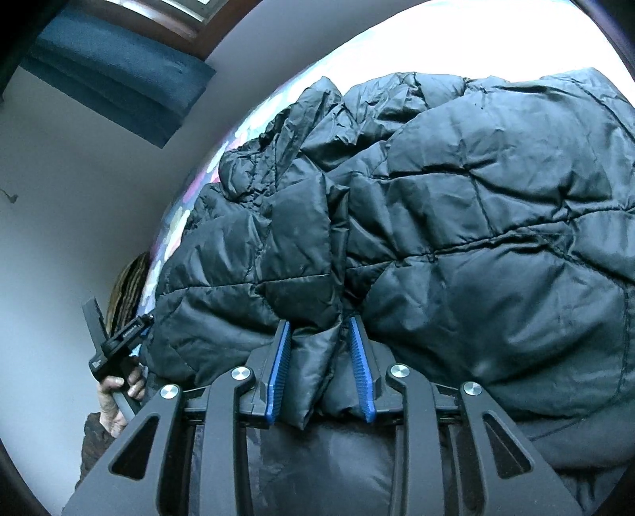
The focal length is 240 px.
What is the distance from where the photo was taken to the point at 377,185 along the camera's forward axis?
0.109 meters

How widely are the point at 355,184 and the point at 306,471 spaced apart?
14.4 centimetres

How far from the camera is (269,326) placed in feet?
0.409

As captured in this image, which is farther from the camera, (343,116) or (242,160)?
(242,160)

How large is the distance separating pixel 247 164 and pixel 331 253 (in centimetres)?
21.3

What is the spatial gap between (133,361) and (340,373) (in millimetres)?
365

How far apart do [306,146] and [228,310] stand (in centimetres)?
14.2

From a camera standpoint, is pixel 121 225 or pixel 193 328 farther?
pixel 121 225

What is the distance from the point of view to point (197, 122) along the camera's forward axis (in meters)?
0.591

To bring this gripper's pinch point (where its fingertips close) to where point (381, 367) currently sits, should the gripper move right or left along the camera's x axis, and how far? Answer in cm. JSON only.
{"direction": "right", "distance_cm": 2.0}

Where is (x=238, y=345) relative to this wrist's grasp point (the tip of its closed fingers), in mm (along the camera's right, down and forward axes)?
(-52, 11, 9)

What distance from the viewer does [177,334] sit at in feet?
0.577

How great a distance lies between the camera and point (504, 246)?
0.209 feet

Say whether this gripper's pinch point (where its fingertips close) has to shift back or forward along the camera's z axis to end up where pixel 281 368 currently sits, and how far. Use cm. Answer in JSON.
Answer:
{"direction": "back", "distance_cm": 3.9}

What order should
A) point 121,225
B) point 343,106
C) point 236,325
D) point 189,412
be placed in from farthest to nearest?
1. point 121,225
2. point 343,106
3. point 236,325
4. point 189,412

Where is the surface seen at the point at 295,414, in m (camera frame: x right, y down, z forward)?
(-0.012, 0.067, 0.096)

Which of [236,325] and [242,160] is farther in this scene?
[242,160]

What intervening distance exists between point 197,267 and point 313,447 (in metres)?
0.151

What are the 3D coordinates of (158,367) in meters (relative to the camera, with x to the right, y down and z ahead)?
(-0.166, 0.103, 0.193)

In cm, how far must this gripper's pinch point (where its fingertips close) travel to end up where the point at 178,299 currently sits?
13.8

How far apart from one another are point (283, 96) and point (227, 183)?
0.220 m

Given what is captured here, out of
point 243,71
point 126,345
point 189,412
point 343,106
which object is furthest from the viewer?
point 243,71

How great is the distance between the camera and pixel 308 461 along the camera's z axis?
3.41 inches

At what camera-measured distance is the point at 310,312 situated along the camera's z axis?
0.357ft

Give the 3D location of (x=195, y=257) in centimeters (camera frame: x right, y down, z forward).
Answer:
(-10.4, -0.8, 18.1)

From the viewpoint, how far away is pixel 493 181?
6.9 centimetres

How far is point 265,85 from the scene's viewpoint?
1.604 feet
